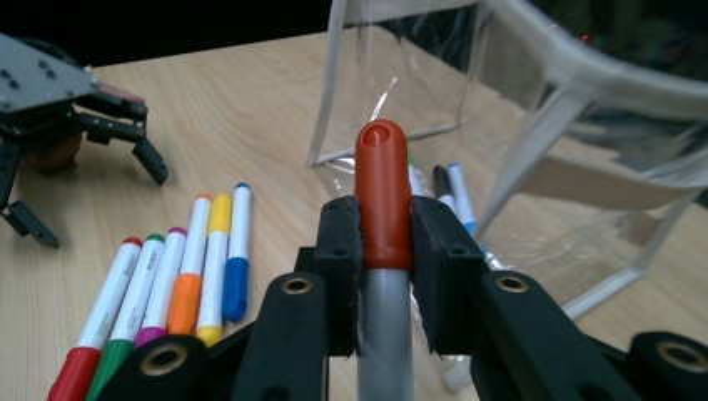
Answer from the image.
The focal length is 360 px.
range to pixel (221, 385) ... 6.3 cm
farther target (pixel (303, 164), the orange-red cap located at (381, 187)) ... Pixel (303, 164)
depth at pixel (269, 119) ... 43.5 cm
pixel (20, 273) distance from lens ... 26.5 cm
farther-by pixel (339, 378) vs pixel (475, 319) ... 15.1 cm
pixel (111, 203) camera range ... 32.1 cm
